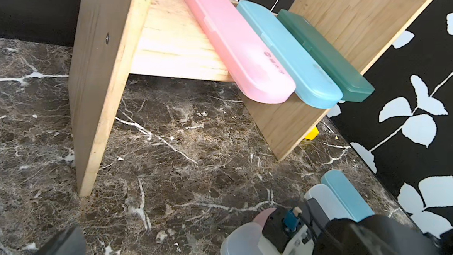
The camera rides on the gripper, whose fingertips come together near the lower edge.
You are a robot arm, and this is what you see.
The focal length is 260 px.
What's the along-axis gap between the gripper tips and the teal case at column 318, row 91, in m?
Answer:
0.214m forward.
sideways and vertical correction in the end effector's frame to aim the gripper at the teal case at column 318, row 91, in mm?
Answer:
The gripper should go 120mm right and 49mm down.
